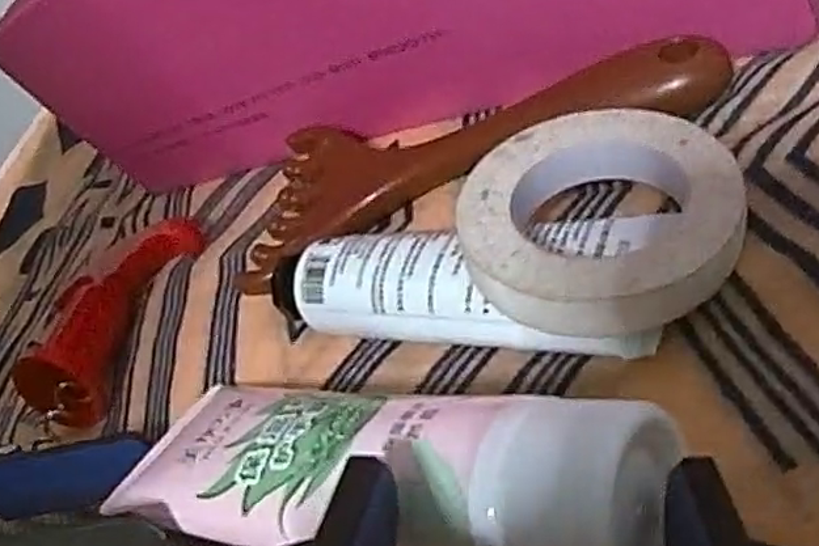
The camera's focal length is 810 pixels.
Does the tape roll come before or after the image centre in a left-to-right scan? After.
To set a cup at the far left of the pair in the image, next to which object should it go, the brown comb or the tape roll? The brown comb.
